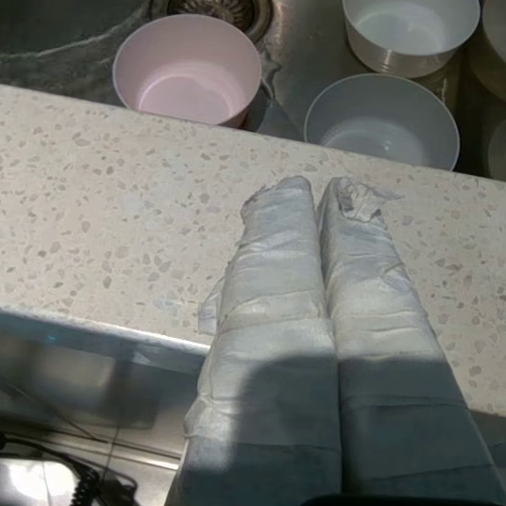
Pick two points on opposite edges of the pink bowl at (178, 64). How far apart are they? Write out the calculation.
Actual size: about 13.3 cm
Endpoints: (117, 52), (260, 80)
Size in pixels = sqrt((260 - 117)^2 + (80 - 52)^2) = 146 px
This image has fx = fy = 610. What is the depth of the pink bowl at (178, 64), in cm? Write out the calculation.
Distance from the camera = focal length * actual size / size in pixels = 610 * 13.3 / 146 = 55.6 cm
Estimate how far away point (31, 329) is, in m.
0.21
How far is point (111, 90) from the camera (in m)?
0.58
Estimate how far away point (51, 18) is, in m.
0.61
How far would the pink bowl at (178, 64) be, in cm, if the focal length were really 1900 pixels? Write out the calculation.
Distance from the camera = focal length * actual size / size in pixels = 1900 * 13.3 / 146 = 173.1 cm
